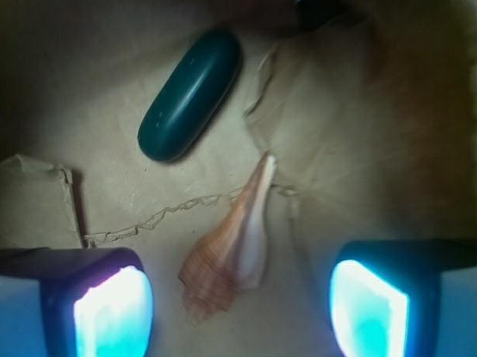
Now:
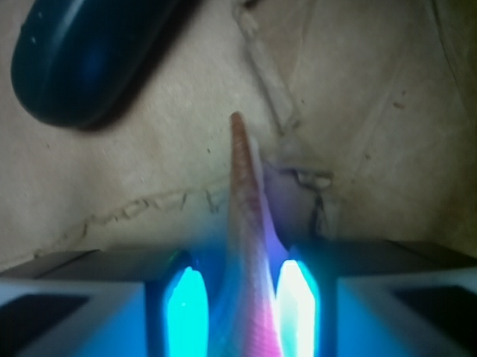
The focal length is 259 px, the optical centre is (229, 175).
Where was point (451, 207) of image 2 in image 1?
[364, 208]
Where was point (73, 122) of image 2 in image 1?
[167, 159]
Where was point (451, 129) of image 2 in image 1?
[362, 165]
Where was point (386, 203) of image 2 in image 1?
[325, 204]
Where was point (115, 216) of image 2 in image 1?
[180, 207]
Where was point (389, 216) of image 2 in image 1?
[327, 212]
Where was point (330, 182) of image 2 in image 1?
[294, 192]
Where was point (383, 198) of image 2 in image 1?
[323, 202]
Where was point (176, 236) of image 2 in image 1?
[212, 219]
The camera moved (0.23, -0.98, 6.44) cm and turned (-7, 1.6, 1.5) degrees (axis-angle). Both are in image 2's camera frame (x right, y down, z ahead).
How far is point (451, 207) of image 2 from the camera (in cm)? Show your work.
Match in image 1: (364, 208)
Lens distortion: too large to triangulate
Estimated depth ~ 6.9 cm
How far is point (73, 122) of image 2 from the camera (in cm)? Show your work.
Match in image 1: (167, 159)
Lens distortion: too large to triangulate
Estimated depth ~ 5.9 cm
